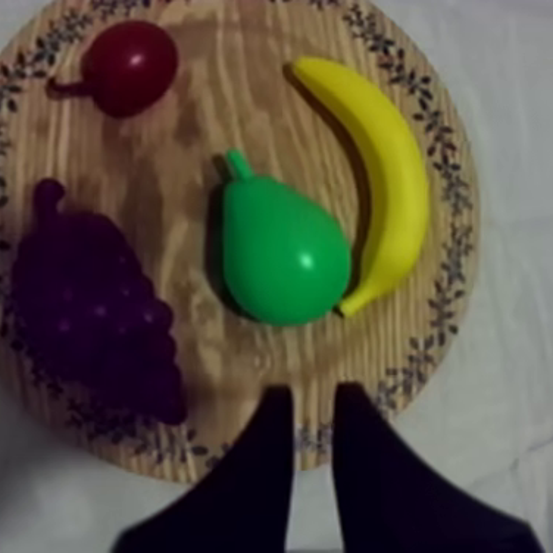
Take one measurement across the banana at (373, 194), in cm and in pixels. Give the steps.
Physical size ≈ 13.6 cm
Edge pixels: (349, 68), (392, 290)
Apparent size = √((392 − 349)² + (290 − 68)²) = 226 px
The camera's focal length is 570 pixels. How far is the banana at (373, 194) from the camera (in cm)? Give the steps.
Distance = focal length × physical size / apparent size = 570 × 13.6 / 226 = 34.3 cm
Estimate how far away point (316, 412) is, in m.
0.34
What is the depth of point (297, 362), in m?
0.34
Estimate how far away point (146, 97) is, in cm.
28.8
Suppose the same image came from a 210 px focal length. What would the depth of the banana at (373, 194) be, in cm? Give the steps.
Distance = focal length × physical size / apparent size = 210 × 13.6 / 226 = 12.6 cm
